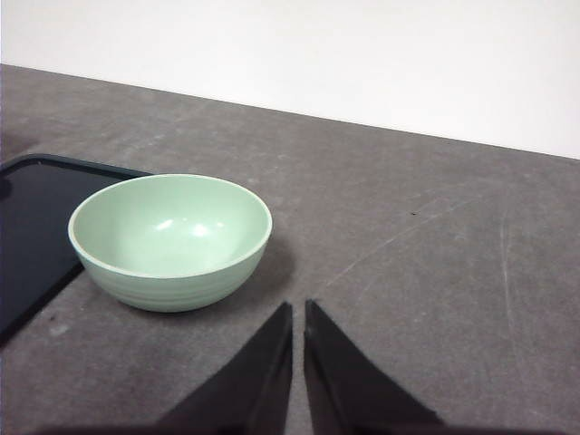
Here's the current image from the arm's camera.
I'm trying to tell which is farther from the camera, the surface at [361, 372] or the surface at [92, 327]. the surface at [92, 327]
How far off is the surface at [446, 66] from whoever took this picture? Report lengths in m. 0.646 m
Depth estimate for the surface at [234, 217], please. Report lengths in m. 0.352 m
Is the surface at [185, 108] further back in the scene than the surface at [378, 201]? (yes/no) yes
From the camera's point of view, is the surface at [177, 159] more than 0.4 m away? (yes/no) yes
